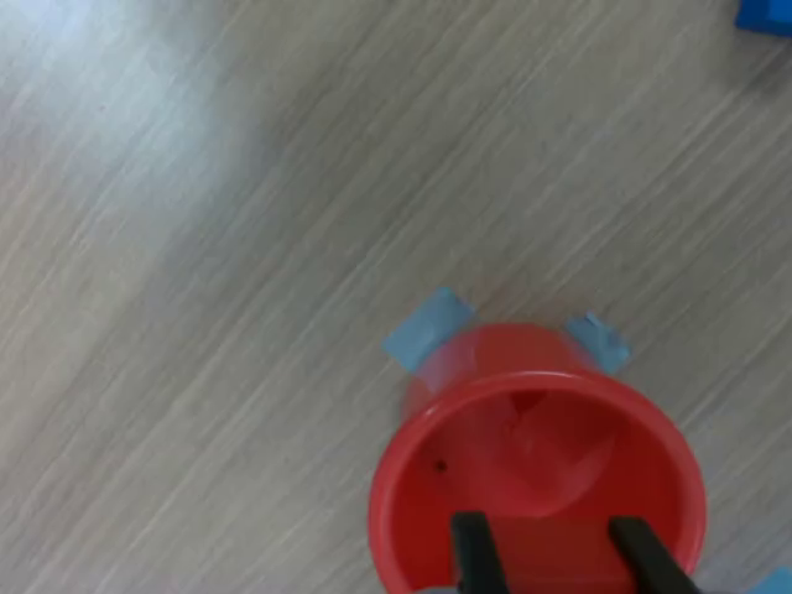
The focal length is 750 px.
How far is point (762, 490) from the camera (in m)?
0.29
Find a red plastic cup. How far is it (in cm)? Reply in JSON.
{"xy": [515, 432], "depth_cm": 27.9}
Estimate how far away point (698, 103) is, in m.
0.25
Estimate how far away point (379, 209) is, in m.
0.27
